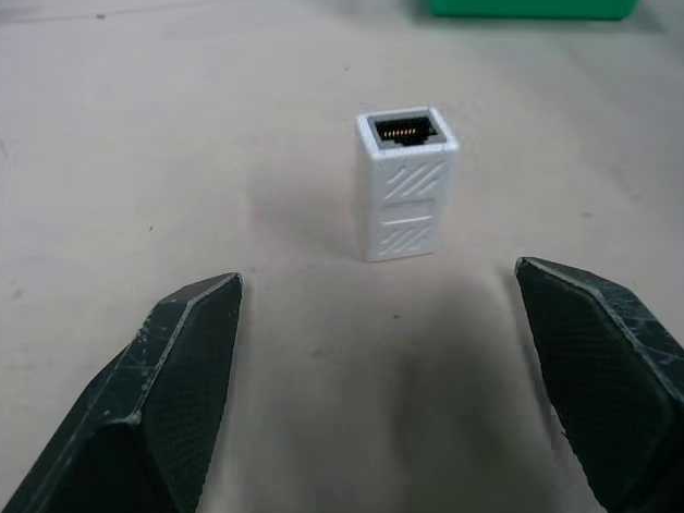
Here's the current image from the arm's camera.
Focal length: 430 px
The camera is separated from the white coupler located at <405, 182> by 9.7 cm.
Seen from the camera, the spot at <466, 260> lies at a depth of 11.4 cm.
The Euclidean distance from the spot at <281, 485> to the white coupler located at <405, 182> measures 6.7 cm.
